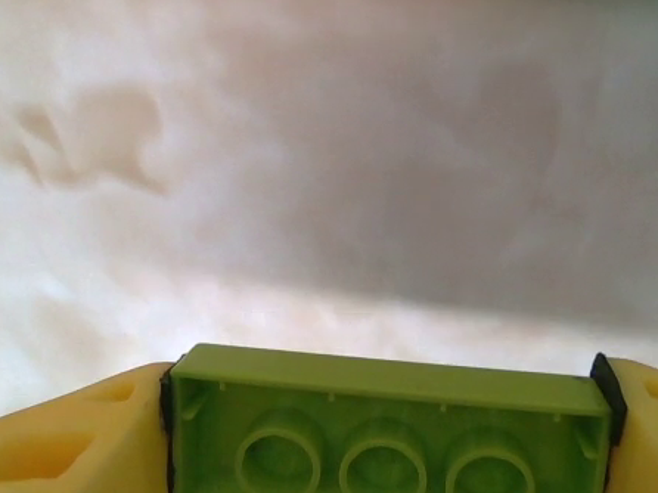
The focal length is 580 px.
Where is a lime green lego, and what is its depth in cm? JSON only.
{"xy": [289, 437], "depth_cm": 7.5}
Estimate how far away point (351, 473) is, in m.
0.08
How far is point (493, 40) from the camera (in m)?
0.14
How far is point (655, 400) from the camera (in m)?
0.08
